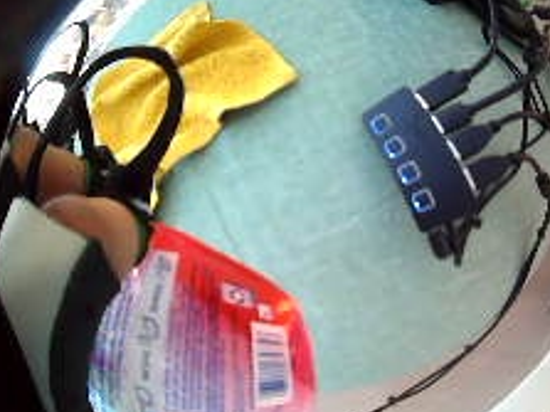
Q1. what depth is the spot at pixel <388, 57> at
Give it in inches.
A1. 5 in

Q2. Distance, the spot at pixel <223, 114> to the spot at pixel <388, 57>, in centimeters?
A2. 15 cm

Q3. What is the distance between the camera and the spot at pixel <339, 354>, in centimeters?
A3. 15 cm

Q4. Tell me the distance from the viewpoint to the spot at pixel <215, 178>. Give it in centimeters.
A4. 18 cm

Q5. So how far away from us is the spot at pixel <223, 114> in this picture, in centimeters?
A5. 17 cm

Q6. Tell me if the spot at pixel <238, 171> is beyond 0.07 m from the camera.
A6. Yes

